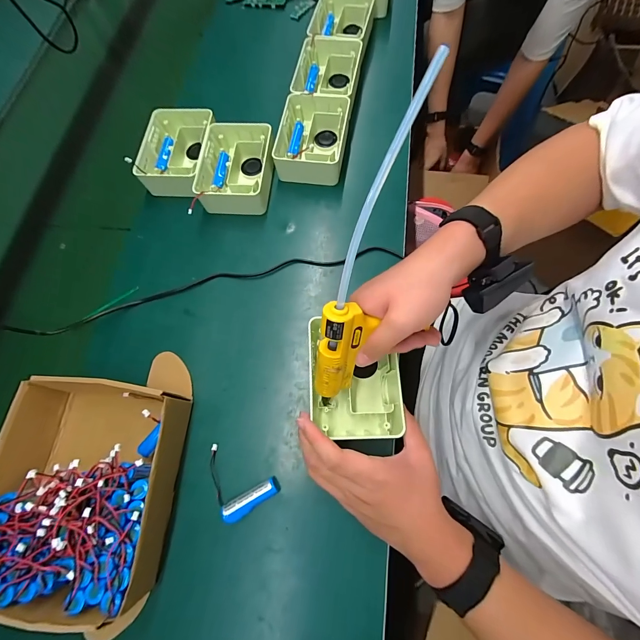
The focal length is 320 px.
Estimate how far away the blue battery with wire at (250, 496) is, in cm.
37.0
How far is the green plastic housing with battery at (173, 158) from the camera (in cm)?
53.2
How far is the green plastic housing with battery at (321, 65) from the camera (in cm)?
56.9
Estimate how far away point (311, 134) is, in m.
0.497
